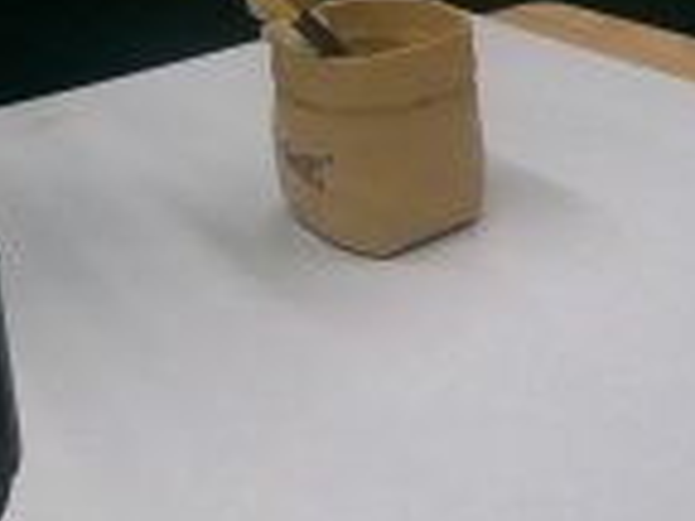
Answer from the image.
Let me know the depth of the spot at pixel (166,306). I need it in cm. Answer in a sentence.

From the lens, the spot at pixel (166,306) is about 36.9 cm away.

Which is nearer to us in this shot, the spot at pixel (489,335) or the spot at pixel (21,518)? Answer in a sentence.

Between the spot at pixel (489,335) and the spot at pixel (21,518), the one that comes first in depth is the spot at pixel (21,518).

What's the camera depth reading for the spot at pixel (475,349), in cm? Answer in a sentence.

The spot at pixel (475,349) is at a depth of 32.5 cm.

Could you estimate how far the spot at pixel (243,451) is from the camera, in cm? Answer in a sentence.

By my estimate, the spot at pixel (243,451) is 29.4 cm from the camera.

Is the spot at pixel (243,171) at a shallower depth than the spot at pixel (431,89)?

Nope

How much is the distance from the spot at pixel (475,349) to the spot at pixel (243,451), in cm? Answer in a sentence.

The spot at pixel (243,451) lies at a distance from the spot at pixel (475,349) of about 7.9 cm.

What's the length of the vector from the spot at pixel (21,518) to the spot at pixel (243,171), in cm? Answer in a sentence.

The Euclidean distance from the spot at pixel (21,518) to the spot at pixel (243,171) measures 21.5 cm.

